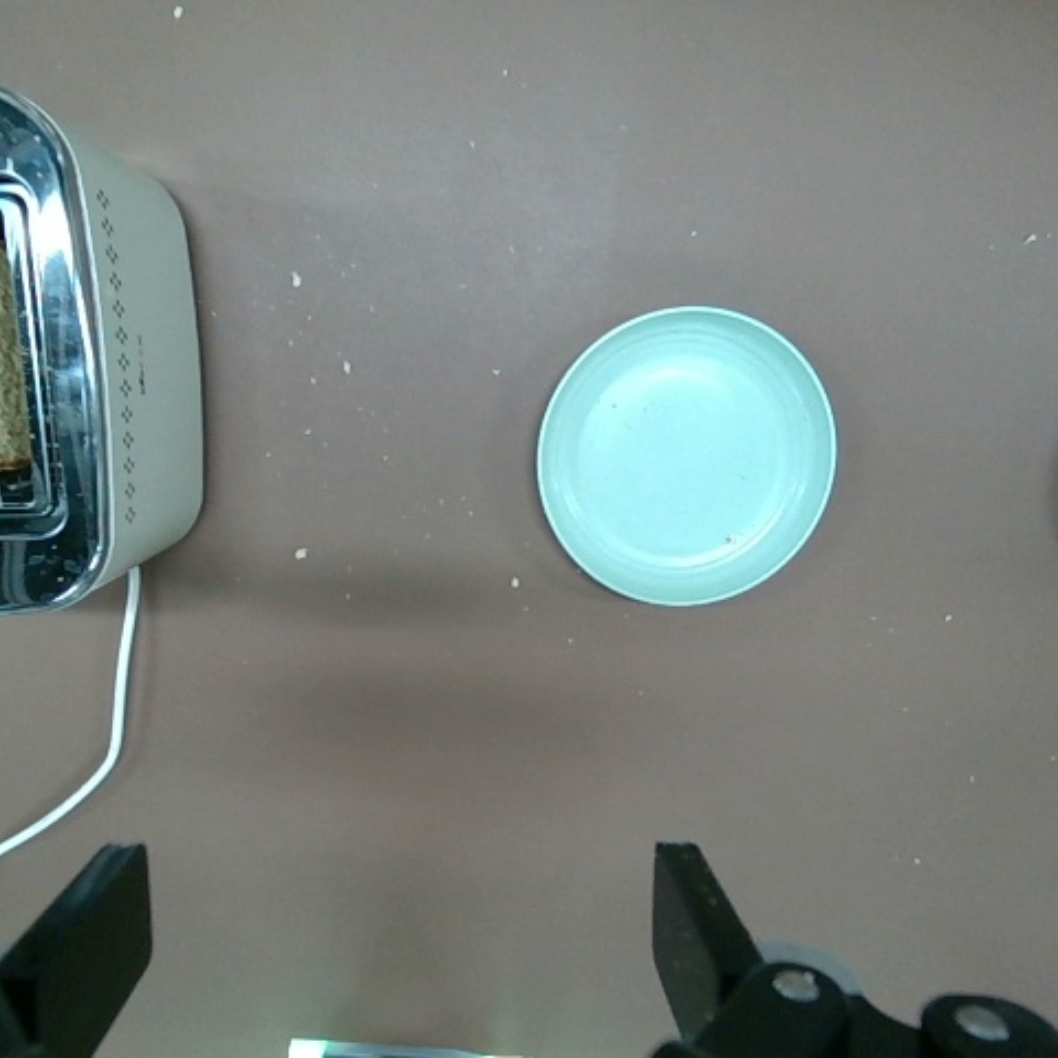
Input: To centre the blue plate at 688,446, which direction would be counterproductive to pan, right or left?
Output: Left
Input: Relative to the blue plate at 688,446, is steering to the right a move toward or away from it?
Output: Toward
